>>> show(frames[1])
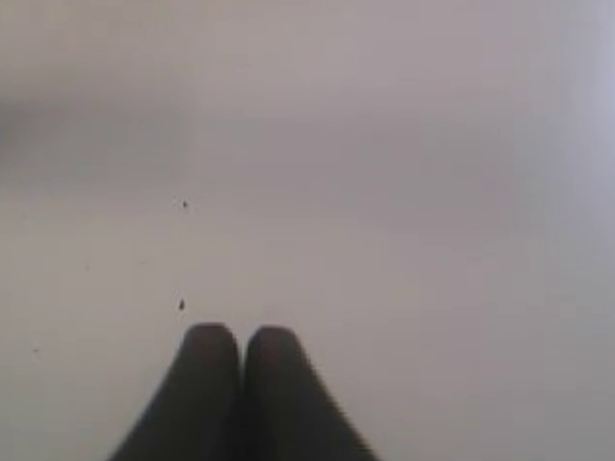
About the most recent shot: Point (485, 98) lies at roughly 47.6 centimetres from the camera.
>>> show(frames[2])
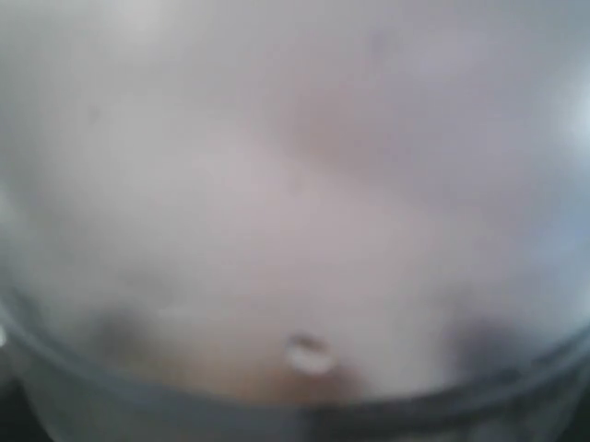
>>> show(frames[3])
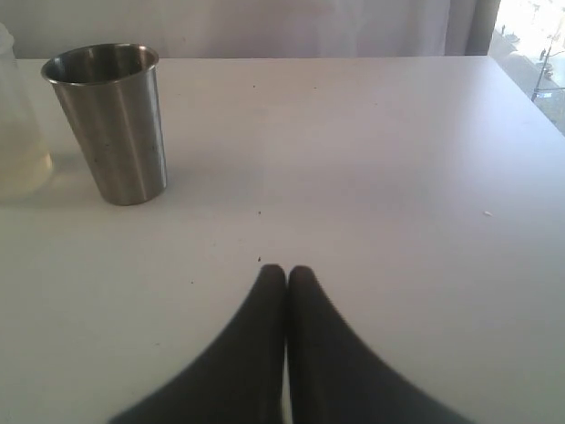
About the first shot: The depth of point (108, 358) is 33.1 centimetres.
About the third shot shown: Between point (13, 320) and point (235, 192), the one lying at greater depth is point (235, 192).
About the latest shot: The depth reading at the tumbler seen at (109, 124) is 34.6 centimetres.
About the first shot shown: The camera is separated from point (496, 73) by 49.7 centimetres.
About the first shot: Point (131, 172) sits 41.4 centimetres from the camera.
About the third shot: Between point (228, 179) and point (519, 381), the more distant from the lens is point (228, 179).
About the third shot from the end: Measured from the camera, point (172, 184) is 40.9 centimetres away.
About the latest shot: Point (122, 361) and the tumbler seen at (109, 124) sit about 17.5 centimetres from each other.
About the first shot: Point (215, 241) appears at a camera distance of 38.2 centimetres.
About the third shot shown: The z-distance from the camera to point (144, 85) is 35.0 centimetres.
